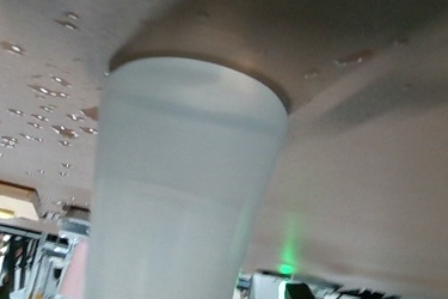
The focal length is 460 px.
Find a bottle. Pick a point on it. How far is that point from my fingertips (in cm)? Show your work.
Where the fingertips would meet: at (149, 289), depth ≈ 16.4 cm
Bottle: at (182, 227), depth ≈ 14.4 cm
Ahead = object depth − fingertip depth = 14.4 − 16.4 = -2.0 cm
Right of the fingertips ≈ 1.2 cm
Down from the fingertips ≈ -2.7 cm
Distance = √(ahead² + right² + down²) = √((-2.0)² + 1.2² + (-2.7)²) = 3.6 cm
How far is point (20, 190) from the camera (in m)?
0.552
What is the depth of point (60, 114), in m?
0.238
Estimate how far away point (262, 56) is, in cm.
14.0
